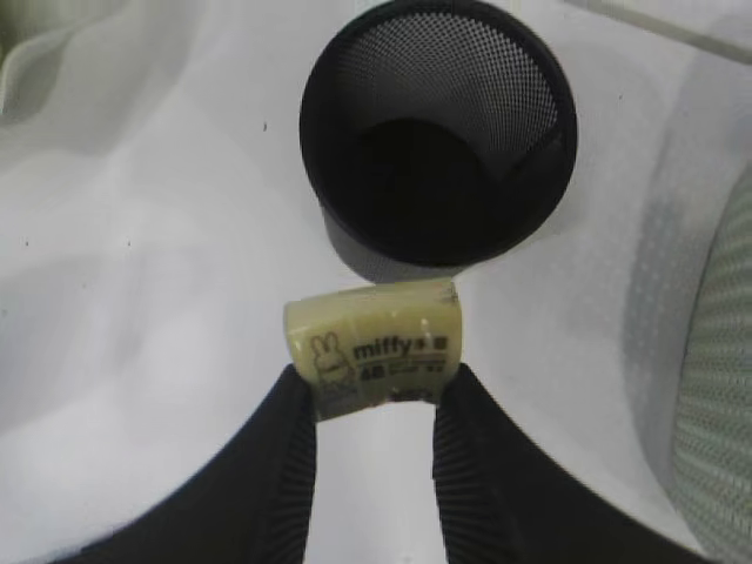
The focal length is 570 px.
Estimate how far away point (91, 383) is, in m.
0.261
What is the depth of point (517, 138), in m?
0.211
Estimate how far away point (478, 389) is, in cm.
10.3
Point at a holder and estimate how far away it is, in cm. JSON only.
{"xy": [437, 128], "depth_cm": 27.0}
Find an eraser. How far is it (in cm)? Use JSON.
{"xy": [374, 341], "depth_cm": 10.3}
